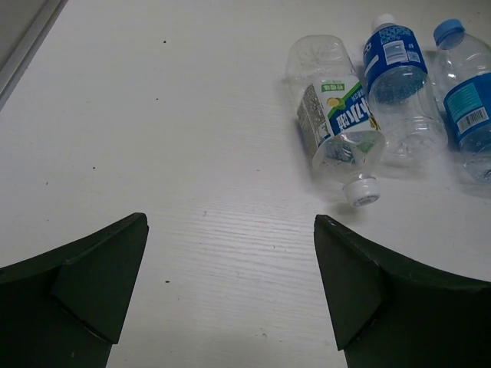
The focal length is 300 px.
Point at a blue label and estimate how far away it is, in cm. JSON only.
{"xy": [468, 103], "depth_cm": 32.7}
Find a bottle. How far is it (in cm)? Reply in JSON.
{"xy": [343, 137], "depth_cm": 27.7}
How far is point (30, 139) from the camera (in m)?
0.334
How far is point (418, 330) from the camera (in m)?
0.062
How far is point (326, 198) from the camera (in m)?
0.317
